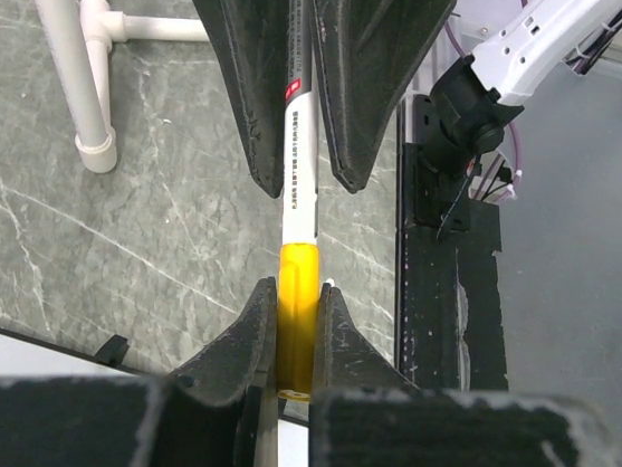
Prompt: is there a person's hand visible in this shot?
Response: no, none visible

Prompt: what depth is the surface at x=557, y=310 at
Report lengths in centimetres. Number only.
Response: 55.4

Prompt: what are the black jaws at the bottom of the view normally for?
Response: gripping and holding objects

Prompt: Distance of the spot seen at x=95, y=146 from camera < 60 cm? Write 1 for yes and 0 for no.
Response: 1

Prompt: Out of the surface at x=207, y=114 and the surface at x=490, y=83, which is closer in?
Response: surface at x=490, y=83

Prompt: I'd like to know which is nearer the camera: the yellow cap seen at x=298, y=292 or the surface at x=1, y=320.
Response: yellow cap seen at x=298, y=292

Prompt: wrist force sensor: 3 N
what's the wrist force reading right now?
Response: 3 N

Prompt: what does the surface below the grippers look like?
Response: It's a grey marble-look surface with pale veins.

